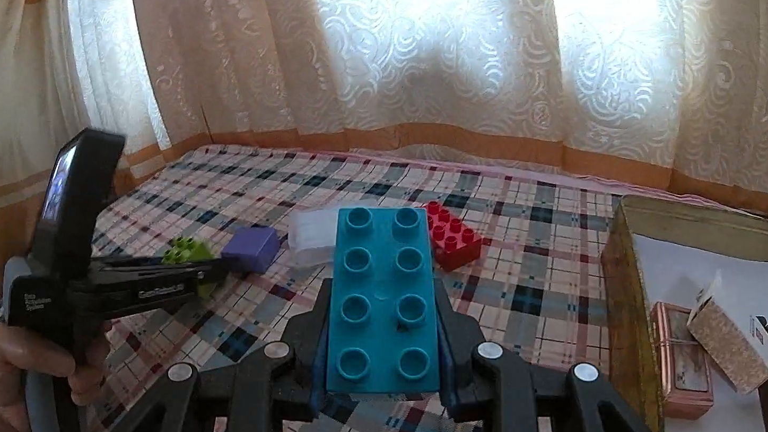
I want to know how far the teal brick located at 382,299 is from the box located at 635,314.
13.8 centimeters

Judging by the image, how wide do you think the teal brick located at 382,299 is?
It's about 3.1 centimeters across.

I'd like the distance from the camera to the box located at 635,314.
Somewhere near 12.3 centimeters.

